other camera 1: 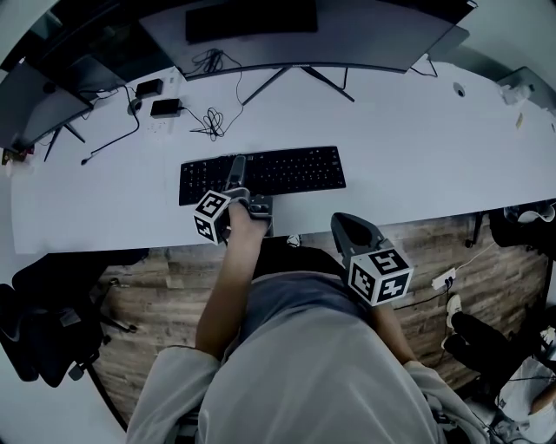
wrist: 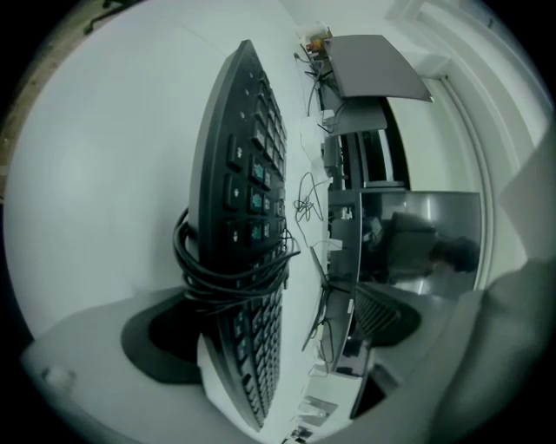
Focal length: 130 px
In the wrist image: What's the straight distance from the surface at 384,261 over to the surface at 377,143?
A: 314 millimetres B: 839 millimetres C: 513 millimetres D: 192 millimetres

B: 839 millimetres

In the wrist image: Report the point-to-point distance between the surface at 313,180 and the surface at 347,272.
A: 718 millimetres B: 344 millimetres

B: 344 millimetres

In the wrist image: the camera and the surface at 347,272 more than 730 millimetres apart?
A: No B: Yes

A: No

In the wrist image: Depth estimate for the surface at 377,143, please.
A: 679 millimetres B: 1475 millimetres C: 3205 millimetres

A: 679 millimetres

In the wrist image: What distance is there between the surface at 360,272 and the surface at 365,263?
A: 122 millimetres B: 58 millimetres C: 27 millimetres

C: 27 millimetres

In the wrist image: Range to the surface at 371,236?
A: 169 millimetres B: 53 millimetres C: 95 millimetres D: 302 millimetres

D: 302 millimetres

